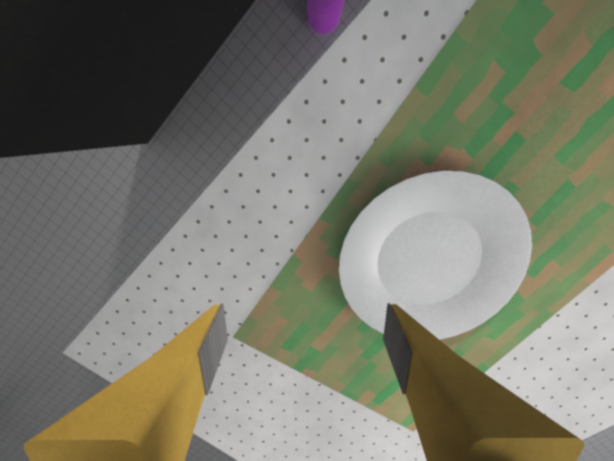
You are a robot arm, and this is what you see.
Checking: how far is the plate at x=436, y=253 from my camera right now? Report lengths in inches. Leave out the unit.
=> 10.8
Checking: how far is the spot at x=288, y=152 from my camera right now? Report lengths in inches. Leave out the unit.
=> 9.8
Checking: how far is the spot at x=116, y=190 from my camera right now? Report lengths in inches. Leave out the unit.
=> 37.0
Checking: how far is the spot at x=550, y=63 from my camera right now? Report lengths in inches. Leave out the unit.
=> 8.7
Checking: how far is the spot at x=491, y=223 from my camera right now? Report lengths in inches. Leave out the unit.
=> 10.1
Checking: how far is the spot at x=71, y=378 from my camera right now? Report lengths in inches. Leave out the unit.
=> 49.0
